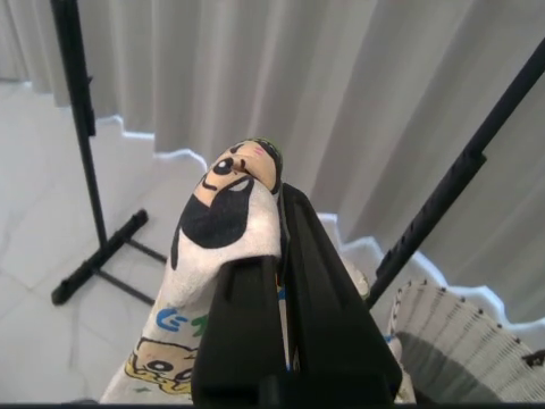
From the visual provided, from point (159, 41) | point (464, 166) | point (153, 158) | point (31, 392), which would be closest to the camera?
point (464, 166)

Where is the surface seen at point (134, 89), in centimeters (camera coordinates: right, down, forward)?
(-55.7, -46.4, 144.0)

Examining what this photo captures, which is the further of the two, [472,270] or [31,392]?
[472,270]

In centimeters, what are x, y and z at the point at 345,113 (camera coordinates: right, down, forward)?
(21.8, -27.8, 115.2)

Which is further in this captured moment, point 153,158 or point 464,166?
point 153,158

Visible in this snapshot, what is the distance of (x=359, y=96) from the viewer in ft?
3.644

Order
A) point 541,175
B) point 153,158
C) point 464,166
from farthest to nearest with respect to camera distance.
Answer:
point 153,158 → point 541,175 → point 464,166

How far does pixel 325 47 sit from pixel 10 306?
1.157 meters

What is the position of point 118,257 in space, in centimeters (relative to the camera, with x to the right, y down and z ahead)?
(-49.6, 17.0, 114.8)

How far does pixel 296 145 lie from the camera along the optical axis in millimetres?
1310

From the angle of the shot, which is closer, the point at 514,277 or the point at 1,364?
the point at 1,364

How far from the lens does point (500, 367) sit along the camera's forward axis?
71.0 centimetres

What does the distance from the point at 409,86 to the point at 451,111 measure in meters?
0.127

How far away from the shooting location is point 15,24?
1434 millimetres

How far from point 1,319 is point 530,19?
1489mm

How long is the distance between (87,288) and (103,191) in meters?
0.411

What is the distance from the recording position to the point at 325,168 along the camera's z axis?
50.96 inches

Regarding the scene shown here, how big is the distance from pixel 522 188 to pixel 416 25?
525 millimetres

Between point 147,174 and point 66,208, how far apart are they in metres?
0.326

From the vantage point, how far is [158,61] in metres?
1.281

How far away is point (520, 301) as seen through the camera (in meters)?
1.264

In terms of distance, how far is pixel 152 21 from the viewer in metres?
1.237

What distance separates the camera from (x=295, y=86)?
118.0 centimetres
